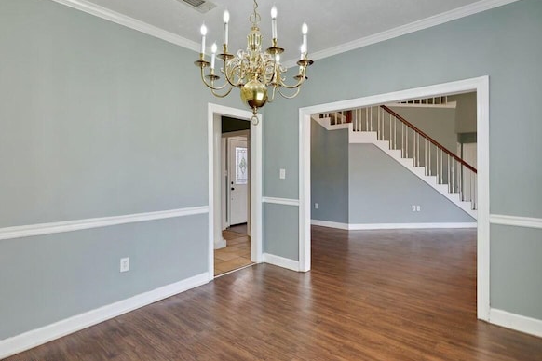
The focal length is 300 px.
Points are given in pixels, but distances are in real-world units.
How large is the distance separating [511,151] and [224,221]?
5486mm

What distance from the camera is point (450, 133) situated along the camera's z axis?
8.20m

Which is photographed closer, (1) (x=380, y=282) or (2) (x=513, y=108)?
(2) (x=513, y=108)

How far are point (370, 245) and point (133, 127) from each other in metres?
4.31

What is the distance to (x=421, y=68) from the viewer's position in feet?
9.84

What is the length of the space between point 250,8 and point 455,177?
21.2ft

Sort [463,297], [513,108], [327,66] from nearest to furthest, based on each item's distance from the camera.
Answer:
[513,108]
[463,297]
[327,66]

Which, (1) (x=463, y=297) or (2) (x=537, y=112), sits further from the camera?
(1) (x=463, y=297)

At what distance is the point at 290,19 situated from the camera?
2894 millimetres

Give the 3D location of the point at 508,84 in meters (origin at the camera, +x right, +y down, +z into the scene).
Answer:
(1.97, -0.80, 2.55)

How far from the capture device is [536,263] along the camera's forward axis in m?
2.43

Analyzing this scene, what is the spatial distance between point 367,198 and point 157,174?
16.6 ft

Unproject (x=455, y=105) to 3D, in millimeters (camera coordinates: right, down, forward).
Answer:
(4936, -1999, 8186)

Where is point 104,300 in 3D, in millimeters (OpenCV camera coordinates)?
(-1481, 1075, 2667)

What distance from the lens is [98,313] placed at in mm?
2612

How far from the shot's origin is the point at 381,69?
3263 mm

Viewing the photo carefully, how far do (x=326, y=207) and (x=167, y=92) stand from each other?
5.01 metres

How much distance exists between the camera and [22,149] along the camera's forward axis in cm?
224

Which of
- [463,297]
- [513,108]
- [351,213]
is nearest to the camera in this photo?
[513,108]

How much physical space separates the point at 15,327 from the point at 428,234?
254 inches

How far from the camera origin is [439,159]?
747 cm

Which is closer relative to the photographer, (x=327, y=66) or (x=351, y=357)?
(x=351, y=357)

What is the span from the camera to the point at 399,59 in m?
3.14
